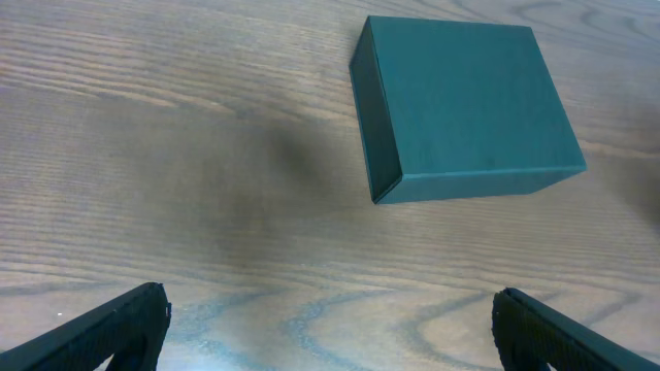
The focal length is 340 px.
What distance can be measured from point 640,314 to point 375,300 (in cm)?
31.8

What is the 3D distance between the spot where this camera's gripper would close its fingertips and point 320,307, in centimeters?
23.3

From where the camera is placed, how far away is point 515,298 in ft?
0.28

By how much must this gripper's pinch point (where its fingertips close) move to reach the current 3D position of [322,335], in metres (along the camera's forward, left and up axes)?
(0.211, 0.009, -0.103)

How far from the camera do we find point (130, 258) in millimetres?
296

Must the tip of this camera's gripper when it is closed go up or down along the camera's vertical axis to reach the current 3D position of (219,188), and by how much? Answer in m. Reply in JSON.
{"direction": "up", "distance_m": 0.032}

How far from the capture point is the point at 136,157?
32.8 cm

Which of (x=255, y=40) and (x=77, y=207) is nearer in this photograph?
(x=77, y=207)

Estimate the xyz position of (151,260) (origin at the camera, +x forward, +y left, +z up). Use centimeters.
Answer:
(29.9, 16.3, -6.7)

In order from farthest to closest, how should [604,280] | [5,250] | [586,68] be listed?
[586,68]
[604,280]
[5,250]

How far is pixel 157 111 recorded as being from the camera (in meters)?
0.35

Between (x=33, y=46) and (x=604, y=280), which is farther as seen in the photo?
(x=604, y=280)

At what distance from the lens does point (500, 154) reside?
12.32 inches

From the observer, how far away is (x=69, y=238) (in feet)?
0.96

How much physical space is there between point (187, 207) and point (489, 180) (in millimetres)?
293

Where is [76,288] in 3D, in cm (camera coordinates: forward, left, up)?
(28.0, 21.6, -8.6)

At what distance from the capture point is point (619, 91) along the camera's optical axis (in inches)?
19.95

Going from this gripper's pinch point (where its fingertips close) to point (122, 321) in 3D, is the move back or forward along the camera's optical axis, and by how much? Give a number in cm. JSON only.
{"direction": "back", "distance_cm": 2.0}

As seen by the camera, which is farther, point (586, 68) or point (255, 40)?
point (586, 68)

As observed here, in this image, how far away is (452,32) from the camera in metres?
0.35

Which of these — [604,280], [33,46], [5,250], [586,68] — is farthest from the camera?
[586,68]

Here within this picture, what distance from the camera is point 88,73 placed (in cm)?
34.7

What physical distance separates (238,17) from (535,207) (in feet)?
1.42

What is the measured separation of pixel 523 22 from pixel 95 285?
650mm

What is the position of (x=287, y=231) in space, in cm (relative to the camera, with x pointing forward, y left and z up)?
(33.2, 4.5, -4.5)

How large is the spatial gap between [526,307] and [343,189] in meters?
0.28

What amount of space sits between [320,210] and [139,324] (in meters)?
0.27
